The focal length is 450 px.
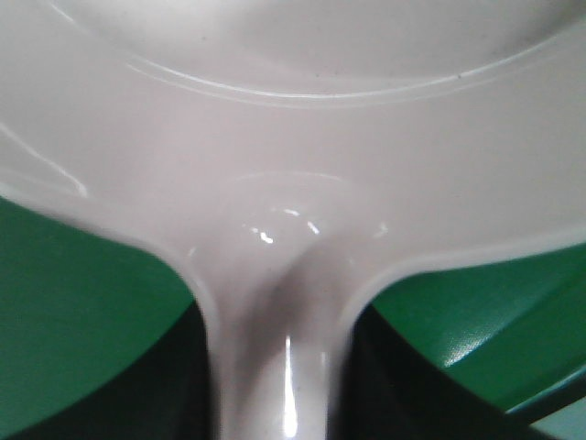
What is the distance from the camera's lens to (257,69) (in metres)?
0.118

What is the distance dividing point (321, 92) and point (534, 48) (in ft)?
0.166

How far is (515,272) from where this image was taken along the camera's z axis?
0.554 ft

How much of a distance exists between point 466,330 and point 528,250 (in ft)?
0.186

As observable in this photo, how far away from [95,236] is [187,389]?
98mm

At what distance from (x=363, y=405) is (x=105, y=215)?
10.2 centimetres

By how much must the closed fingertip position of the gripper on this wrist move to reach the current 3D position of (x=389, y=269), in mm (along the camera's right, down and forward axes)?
(31, -10, 9)

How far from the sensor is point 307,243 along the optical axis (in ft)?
0.357

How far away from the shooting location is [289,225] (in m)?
0.113

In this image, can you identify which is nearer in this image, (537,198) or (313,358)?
(313,358)

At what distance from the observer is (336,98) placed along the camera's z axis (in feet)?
0.383

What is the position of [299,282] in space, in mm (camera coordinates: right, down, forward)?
(6, 25, 135)

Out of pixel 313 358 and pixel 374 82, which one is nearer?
pixel 313 358

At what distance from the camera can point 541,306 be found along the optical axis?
170 millimetres

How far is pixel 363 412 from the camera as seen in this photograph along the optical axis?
0.211 ft

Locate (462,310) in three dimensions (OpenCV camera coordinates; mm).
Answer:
(72, 43, 178)

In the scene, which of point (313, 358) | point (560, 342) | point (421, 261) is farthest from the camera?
point (560, 342)

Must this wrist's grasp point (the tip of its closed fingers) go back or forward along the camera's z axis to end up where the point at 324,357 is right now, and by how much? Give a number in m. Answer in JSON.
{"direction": "back", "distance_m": 0.039}

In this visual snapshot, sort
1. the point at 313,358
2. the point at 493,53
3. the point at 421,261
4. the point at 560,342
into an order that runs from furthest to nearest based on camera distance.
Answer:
1. the point at 560,342
2. the point at 421,261
3. the point at 493,53
4. the point at 313,358

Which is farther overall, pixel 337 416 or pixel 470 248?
pixel 470 248

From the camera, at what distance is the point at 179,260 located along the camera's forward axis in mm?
141

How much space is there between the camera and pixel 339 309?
109 mm

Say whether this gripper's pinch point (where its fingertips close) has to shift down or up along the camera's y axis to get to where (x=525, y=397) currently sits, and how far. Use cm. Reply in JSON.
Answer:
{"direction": "down", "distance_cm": 4.7}

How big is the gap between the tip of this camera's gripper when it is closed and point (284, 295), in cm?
1.4

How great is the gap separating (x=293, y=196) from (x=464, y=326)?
111 millimetres

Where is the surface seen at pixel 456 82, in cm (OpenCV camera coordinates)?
(4.5, -3.0, 11.5)
